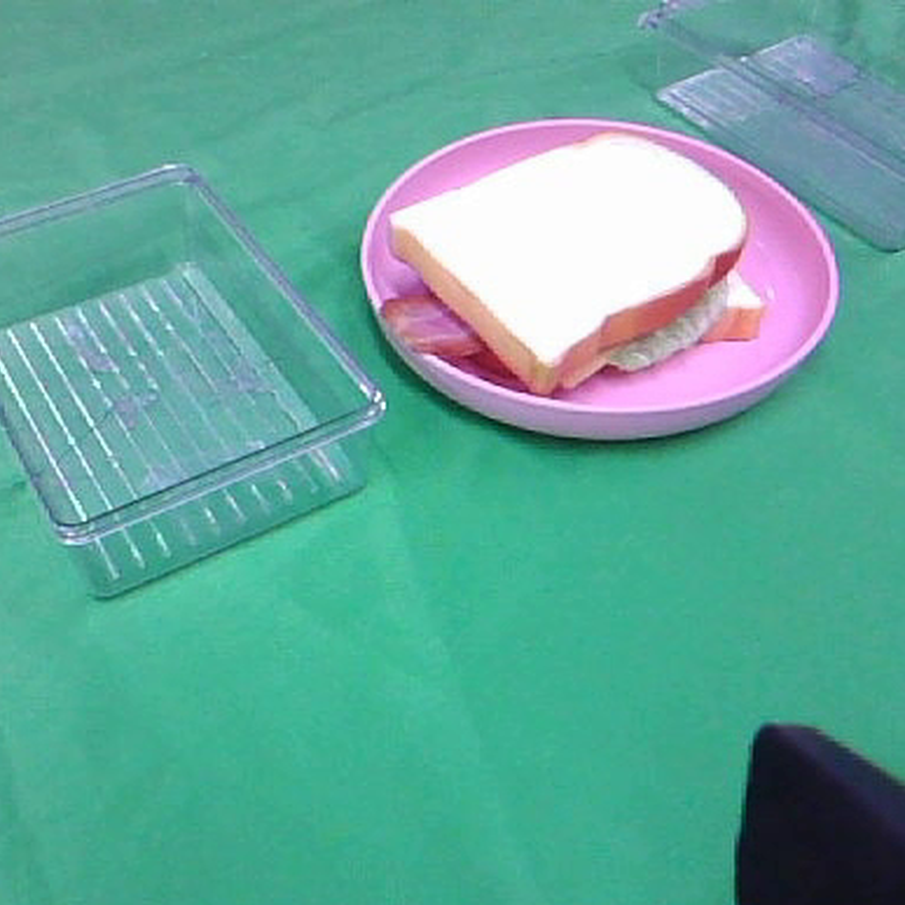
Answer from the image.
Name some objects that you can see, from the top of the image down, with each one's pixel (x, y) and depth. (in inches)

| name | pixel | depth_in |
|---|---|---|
| pink plate | [789, 260] | 21.1 |
| sandwich | [548, 272] | 19.3 |

